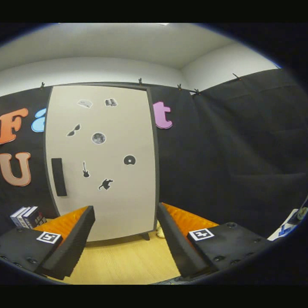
> Based on this photo, what's the distance between the wooden table near column 121, row 260 and pixel column 47, row 123, in inches? Leave out the unit.
26.4
> Range to the wooden table near column 121, row 260, in inches? Leave out the unit.
16.2
> Determine the distance from pixel column 90, row 154 to pixel column 62, row 141. (in inches) Leave out the unit.
3.9
> I'd like the distance from the camera to pixel column 90, row 154. (in inches) Leave out the unit.
15.7
